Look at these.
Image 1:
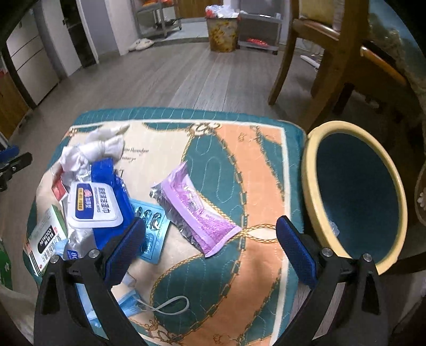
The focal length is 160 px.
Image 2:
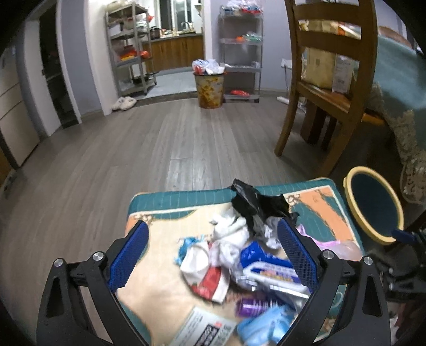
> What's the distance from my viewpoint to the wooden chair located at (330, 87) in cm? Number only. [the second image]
42.2
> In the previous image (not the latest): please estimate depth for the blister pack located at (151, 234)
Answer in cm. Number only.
16.5
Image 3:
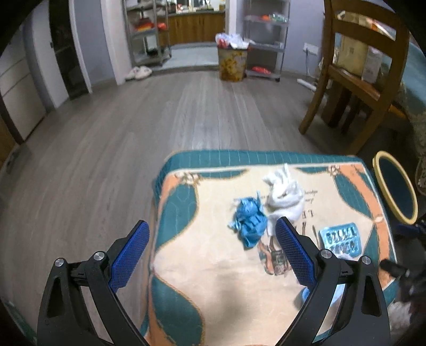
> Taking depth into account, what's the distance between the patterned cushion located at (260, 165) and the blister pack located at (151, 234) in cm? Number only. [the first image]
16.0
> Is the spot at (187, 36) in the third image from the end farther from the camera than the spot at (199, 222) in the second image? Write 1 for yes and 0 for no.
1
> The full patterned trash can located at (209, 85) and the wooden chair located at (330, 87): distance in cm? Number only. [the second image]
88.6
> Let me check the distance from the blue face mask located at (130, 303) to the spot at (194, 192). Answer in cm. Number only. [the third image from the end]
15.9
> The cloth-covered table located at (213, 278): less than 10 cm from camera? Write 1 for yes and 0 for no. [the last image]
0
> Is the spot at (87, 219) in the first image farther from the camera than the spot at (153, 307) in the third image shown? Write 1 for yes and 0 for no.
0
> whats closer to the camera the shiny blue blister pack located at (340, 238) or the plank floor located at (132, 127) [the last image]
shiny blue blister pack
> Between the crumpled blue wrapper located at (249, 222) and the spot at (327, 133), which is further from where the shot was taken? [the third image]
spot at (327, 133)
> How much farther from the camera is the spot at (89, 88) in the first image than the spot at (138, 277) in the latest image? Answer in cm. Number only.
51.7
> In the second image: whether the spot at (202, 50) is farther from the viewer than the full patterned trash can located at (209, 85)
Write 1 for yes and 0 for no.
1
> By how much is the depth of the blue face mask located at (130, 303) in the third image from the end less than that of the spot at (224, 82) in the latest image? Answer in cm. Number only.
99.8
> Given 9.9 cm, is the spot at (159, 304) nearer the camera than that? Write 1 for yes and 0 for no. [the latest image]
0
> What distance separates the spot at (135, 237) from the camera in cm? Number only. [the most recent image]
8.5
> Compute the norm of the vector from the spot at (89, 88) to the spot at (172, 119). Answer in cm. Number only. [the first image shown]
123.9
